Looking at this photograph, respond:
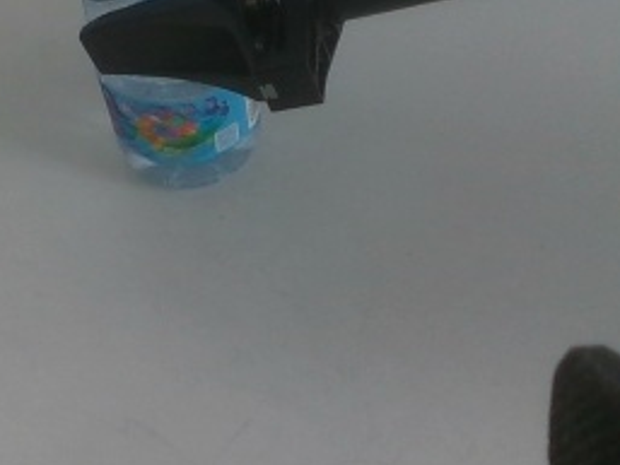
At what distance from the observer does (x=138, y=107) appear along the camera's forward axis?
1.355 ft

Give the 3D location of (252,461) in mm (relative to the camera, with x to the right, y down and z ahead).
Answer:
(-21, 82, 397)

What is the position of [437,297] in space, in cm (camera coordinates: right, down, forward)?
(4.9, 2.5, 43.6)

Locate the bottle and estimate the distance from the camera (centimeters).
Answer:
(182, 131), 42.5 centimeters

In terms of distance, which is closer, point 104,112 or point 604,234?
point 604,234

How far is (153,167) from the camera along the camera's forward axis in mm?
450

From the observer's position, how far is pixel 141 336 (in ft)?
1.401

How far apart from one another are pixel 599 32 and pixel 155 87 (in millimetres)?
225

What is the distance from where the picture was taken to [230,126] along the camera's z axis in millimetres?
436

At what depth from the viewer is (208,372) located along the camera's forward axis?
418 millimetres

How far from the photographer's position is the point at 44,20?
531 millimetres

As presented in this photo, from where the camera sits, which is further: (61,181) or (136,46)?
(61,181)

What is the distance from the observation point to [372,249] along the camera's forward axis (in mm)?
449

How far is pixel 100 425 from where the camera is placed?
0.406m

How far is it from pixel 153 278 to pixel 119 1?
0.121 meters

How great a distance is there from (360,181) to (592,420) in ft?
1.180

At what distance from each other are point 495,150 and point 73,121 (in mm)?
188

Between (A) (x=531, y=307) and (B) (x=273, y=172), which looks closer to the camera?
(A) (x=531, y=307)
